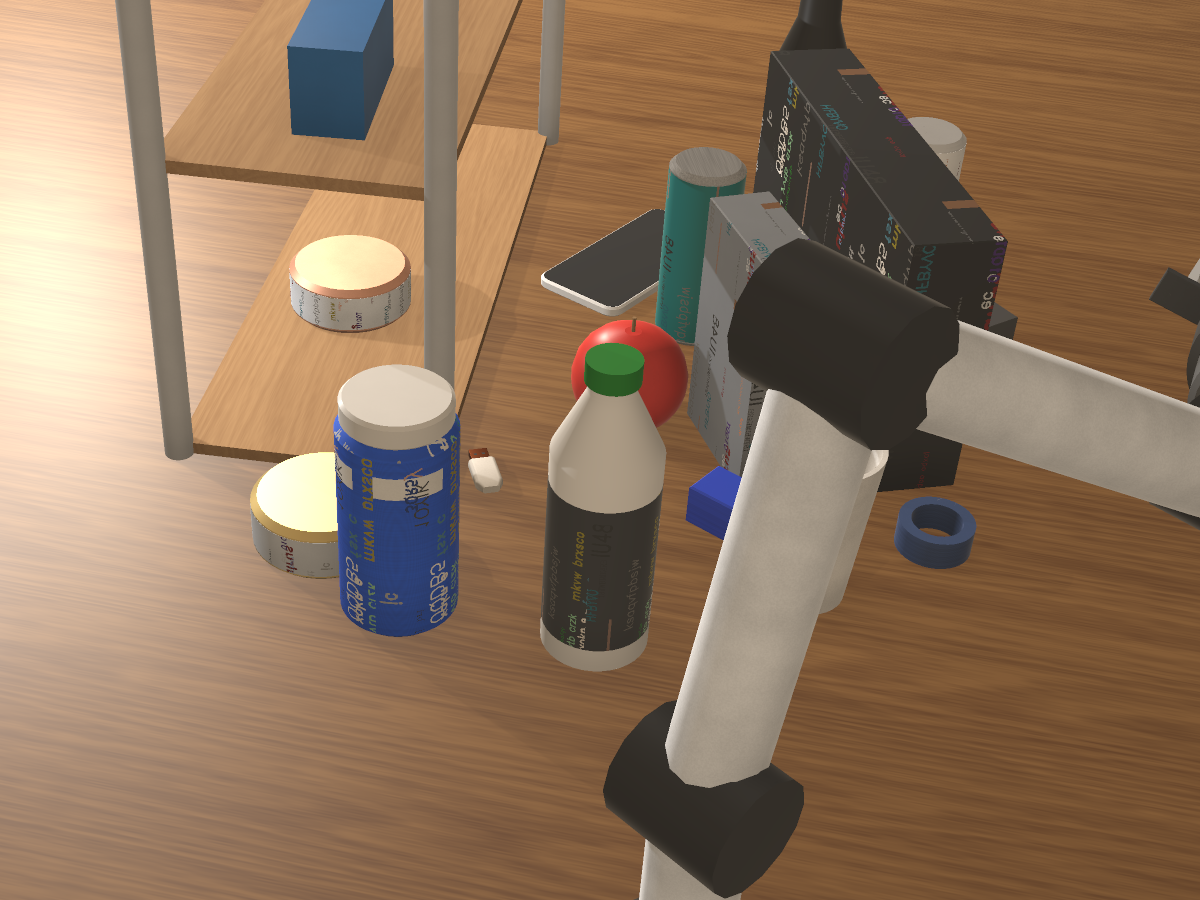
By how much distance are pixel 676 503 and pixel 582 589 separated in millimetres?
175

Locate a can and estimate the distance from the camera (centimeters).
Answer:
(350,283), 119.4 centimeters

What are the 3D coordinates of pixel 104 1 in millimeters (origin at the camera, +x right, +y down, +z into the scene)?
(-480, -435, 1677)

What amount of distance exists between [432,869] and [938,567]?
0.378 meters

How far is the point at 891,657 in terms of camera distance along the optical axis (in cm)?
98.2

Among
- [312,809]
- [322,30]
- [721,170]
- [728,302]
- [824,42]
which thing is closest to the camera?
[312,809]

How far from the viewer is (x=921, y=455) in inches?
43.16

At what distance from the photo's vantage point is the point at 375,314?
1201 millimetres

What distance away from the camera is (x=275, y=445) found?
1.096 metres

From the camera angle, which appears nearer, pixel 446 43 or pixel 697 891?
pixel 697 891

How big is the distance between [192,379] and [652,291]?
343mm

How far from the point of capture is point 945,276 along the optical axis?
1017 mm

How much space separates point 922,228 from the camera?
101.7 centimetres

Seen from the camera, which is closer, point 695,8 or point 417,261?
point 417,261

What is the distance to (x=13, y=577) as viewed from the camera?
3.257ft

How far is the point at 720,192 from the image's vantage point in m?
1.160

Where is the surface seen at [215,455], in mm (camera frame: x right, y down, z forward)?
(-244, 3, 1097)

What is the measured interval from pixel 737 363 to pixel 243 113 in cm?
51.4
